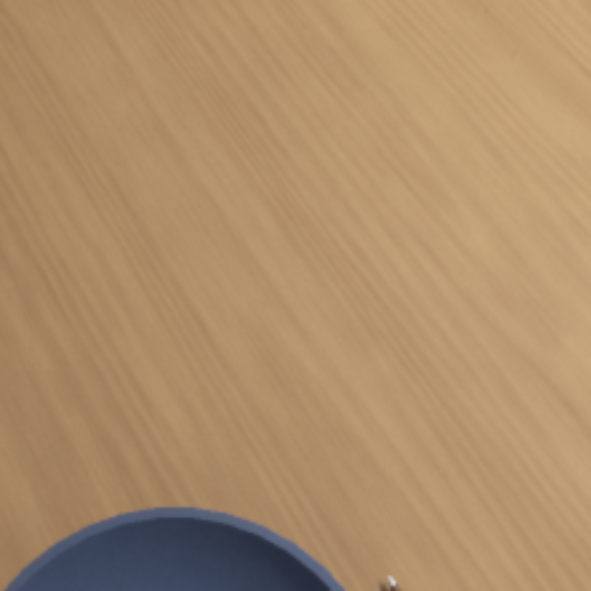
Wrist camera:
The point at (44, 155) has a depth from the camera of 32 cm.
In this image, the depth of the point at (166, 300) is roughly 30 cm.
In this image, the depth of the point at (303, 338) is roughly 30 cm.
